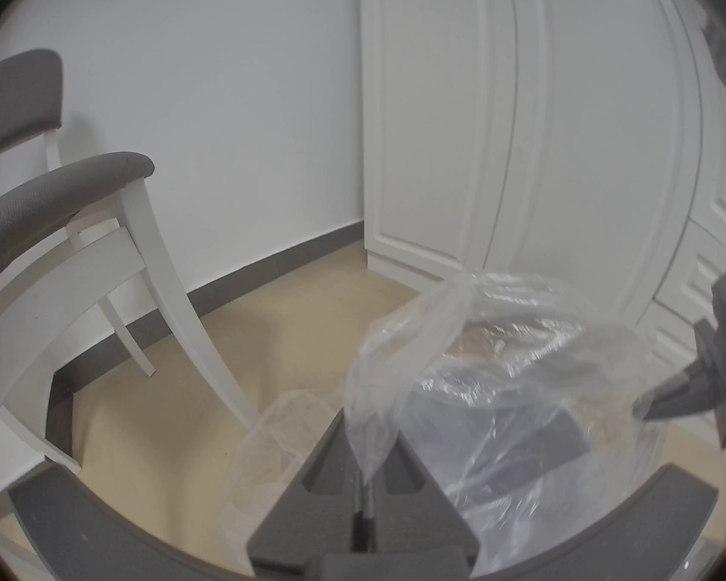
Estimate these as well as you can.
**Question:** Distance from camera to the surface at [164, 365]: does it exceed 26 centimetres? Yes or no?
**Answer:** yes

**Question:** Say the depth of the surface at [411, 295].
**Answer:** 70.2 centimetres or so.

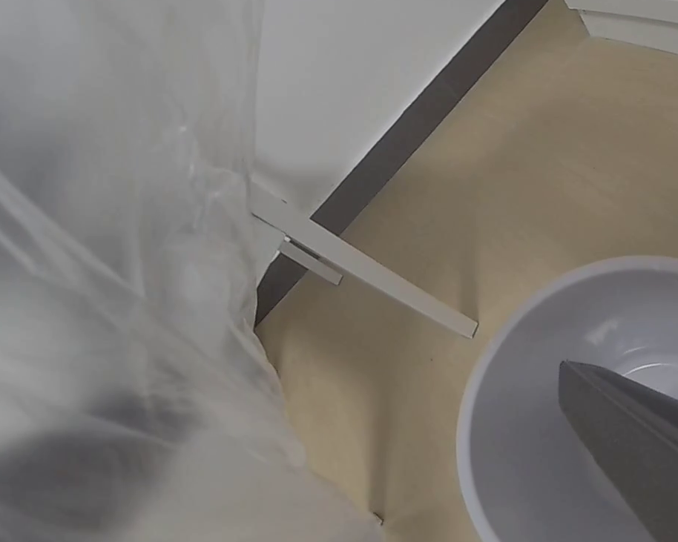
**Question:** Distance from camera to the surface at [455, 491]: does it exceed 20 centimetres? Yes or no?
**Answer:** yes

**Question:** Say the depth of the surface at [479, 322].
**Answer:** 57.2 centimetres or so.

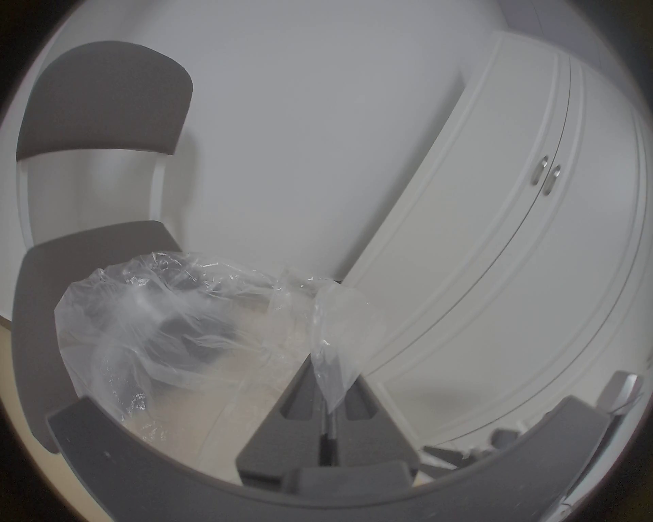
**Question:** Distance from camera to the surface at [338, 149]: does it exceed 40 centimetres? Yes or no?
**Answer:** yes

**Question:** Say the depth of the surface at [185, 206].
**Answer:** 45.4 centimetres or so.

